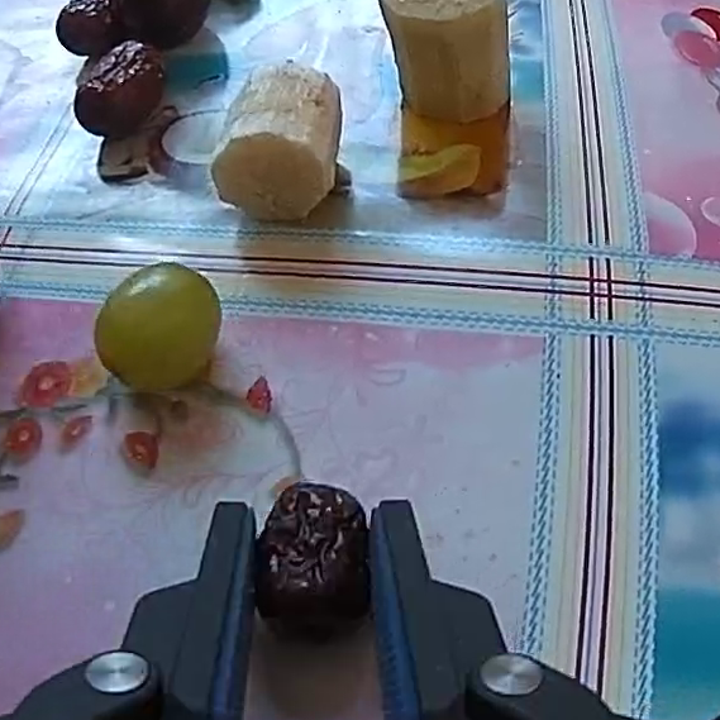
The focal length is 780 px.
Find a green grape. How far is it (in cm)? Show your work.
Position in the image: (157, 324)
Endpoints: (157, 263), (157, 390)
Apparent size = 390 − 263 = 127 px
Real size ≈ 2.3 cm
Distance = focal length × real size / apparent size = 780 × 2.3 / 127 = 14.1 cm
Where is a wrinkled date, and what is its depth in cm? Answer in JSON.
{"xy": [318, 535], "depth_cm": 11.4}
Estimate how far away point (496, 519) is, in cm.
12.4
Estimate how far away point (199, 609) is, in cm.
9.2
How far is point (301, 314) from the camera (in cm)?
15.5
